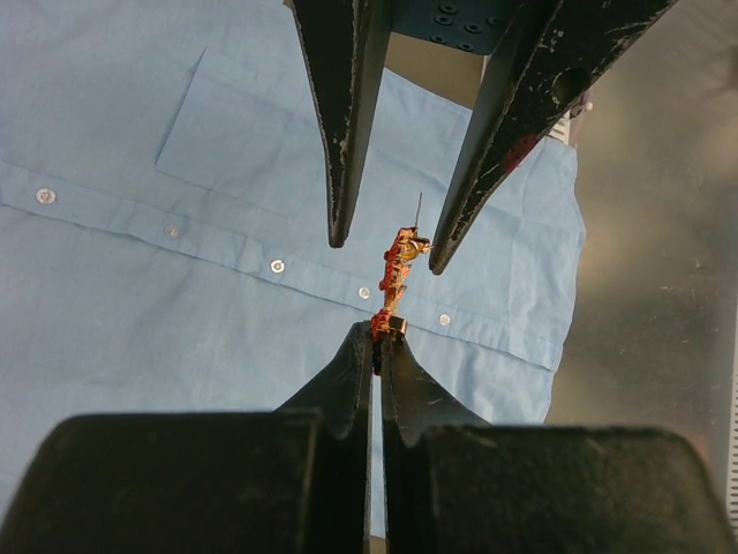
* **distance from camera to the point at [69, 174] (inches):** 13.3
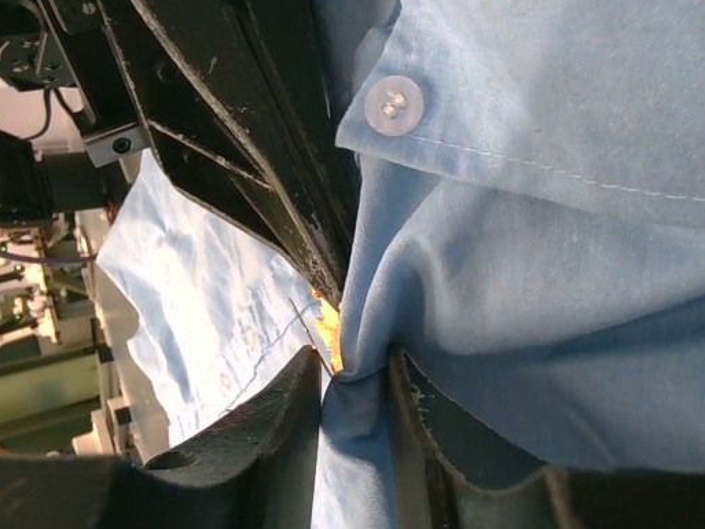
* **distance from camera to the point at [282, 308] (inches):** 9.9
